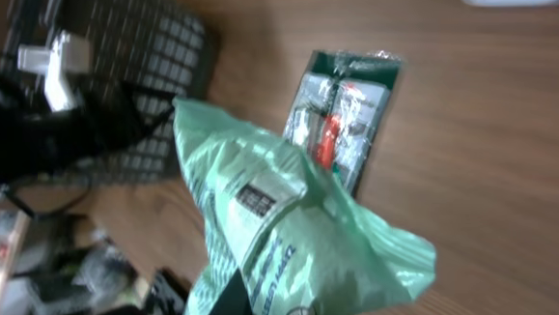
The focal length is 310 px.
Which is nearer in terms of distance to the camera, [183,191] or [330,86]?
[330,86]

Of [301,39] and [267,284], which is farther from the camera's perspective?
[301,39]

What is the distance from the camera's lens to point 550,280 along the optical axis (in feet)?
0.901

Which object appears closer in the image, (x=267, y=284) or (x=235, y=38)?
(x=267, y=284)

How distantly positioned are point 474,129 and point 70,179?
0.575 metres

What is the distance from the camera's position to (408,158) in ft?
1.209

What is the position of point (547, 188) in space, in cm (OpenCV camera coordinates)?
(24.9, 2.9, 28.6)

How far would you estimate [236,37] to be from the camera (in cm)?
60.5

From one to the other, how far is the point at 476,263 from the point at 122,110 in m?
0.385

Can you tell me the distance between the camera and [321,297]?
69 mm

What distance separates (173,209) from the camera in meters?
0.643

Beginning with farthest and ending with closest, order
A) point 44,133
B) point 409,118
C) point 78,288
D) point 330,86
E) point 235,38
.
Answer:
point 78,288
point 235,38
point 330,86
point 409,118
point 44,133

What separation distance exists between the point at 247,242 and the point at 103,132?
0.281 metres

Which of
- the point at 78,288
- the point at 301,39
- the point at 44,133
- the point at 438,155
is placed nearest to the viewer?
the point at 44,133

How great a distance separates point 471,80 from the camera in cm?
34.0

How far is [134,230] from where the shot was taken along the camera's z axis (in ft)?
2.369

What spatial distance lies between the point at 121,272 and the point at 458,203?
2.172 m

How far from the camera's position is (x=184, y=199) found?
0.623 m

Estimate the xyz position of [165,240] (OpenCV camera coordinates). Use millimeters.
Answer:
(-234, 170, 643)

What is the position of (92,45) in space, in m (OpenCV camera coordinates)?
(-0.280, -0.167, 0.469)

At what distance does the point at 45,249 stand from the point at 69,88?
7.955ft

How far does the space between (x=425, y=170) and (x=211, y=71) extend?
453 mm

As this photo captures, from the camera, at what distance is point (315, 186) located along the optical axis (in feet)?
0.311
